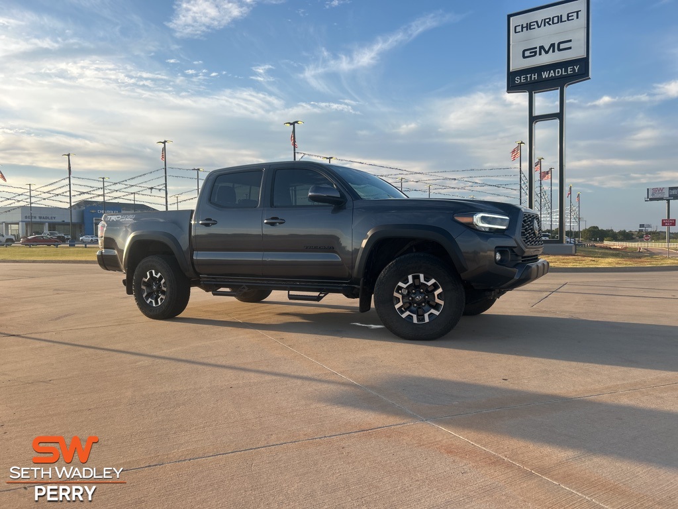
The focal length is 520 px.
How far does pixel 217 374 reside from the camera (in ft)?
14.4

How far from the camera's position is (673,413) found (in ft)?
11.1

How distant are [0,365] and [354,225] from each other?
12.1 ft

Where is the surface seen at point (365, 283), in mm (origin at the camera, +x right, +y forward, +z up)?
(298, 5801, -320)

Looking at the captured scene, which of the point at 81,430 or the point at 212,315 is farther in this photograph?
the point at 212,315

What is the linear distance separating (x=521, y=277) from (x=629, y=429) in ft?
7.59

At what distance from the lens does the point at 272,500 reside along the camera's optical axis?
236 cm

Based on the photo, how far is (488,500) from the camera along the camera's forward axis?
2.35 meters

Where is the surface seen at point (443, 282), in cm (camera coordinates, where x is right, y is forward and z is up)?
(107, 531, -28)

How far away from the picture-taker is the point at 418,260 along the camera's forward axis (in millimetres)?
5430

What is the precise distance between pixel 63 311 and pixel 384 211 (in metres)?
5.65

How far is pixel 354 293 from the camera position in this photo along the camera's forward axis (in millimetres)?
5973

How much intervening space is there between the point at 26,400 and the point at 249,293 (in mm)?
4948

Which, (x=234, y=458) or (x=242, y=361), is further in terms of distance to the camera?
(x=242, y=361)

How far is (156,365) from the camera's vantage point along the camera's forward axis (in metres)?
4.71

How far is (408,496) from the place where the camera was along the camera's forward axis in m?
2.39

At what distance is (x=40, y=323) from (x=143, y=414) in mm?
4628

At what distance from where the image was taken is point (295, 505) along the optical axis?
2.32 m

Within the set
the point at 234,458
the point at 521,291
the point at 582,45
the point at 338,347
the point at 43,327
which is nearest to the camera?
the point at 234,458

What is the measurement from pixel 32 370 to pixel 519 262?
4.78 metres

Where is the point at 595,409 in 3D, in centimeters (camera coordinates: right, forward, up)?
(171, 347, -103)

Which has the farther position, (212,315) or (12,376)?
(212,315)

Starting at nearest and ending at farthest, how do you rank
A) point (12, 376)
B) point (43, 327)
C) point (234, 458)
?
point (234, 458) → point (12, 376) → point (43, 327)
